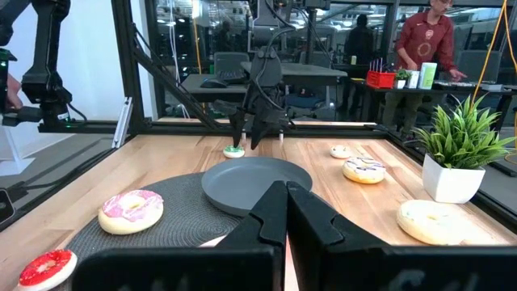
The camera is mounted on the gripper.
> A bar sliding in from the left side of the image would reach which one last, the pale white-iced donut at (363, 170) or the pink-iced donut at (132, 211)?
The pale white-iced donut.
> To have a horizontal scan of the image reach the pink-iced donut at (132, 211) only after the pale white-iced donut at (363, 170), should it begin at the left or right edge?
Right.
